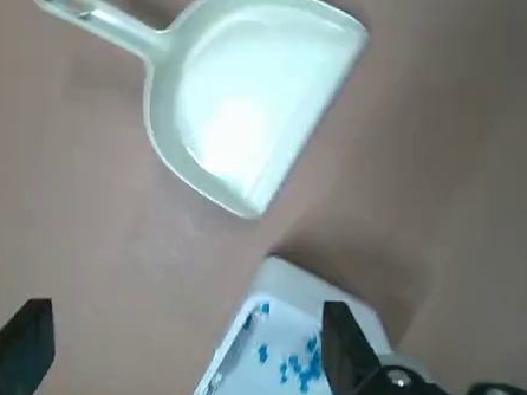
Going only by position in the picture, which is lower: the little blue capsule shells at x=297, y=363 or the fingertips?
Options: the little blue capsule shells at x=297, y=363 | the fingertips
the little blue capsule shells at x=297, y=363
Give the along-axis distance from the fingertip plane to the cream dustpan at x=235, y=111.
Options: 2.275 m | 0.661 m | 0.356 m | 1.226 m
0.356 m
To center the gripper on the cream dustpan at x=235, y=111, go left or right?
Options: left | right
right
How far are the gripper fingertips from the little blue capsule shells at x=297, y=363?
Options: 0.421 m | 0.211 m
0.421 m
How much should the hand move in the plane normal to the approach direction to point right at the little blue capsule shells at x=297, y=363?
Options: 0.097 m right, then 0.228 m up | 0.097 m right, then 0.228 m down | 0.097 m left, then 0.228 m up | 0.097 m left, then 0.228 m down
0.097 m right, then 0.228 m down
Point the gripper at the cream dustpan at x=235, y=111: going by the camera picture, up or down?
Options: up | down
up
